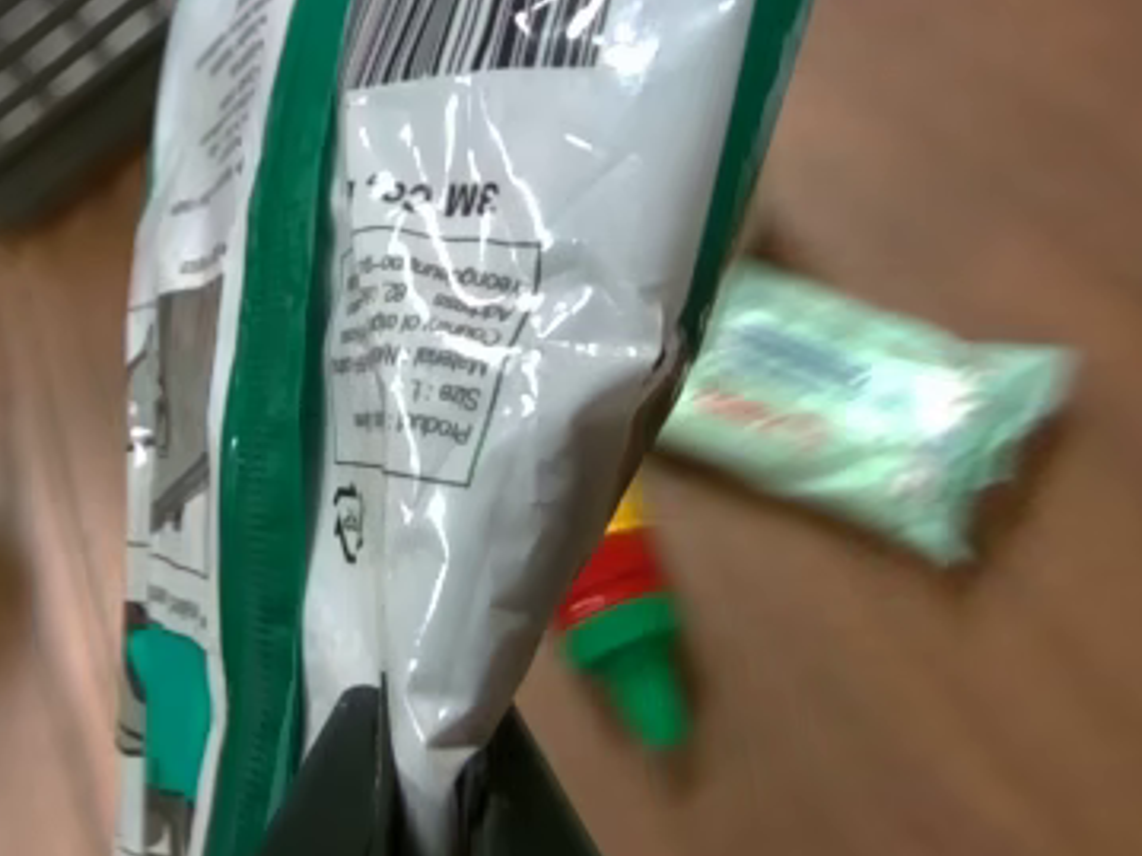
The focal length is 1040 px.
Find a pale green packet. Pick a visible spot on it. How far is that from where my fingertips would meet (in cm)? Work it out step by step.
Where the fingertips would meet: pixel (426, 739), depth ≈ 9.5 cm
Pale green packet: pixel (860, 412), depth ≈ 33.8 cm
Ahead = object depth - fingertip depth = 33.8 - 9.5 = 24.3 cm
Right of the fingertips ≈ 14.2 cm
Down from the fingertips ≈ -1.8 cm
Total distance = √(ahead² + right² + down²) = √(24.3² + 14.2² + (-1.8)²) = 28.2 cm
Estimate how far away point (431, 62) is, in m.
0.10
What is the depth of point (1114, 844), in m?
0.29
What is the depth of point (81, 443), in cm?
48.1
